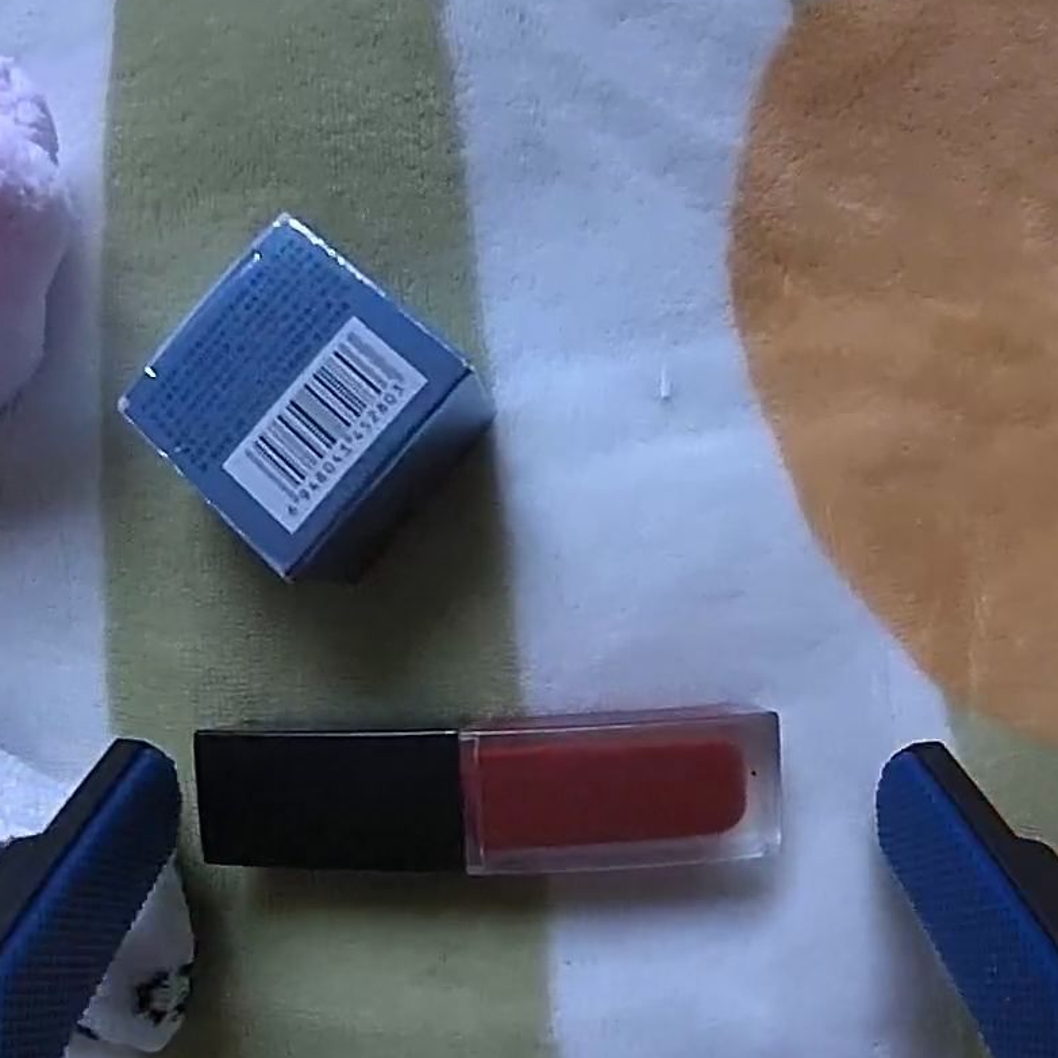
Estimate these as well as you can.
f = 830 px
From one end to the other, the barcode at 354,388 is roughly 2.6 cm.
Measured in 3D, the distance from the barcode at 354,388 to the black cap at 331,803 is 5.6 cm.
